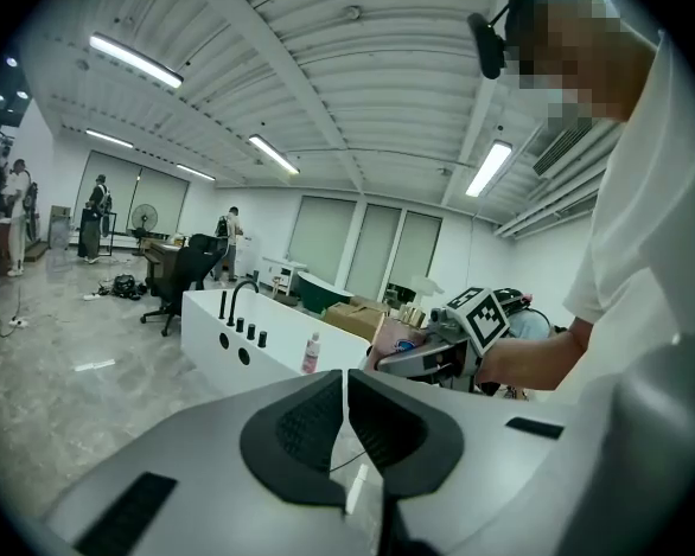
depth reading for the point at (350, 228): 387 cm.
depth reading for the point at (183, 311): 116 cm.
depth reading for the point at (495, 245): 291 cm.
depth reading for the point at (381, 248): 372 cm.
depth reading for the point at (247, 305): 154 cm.
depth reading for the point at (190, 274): 134 cm.
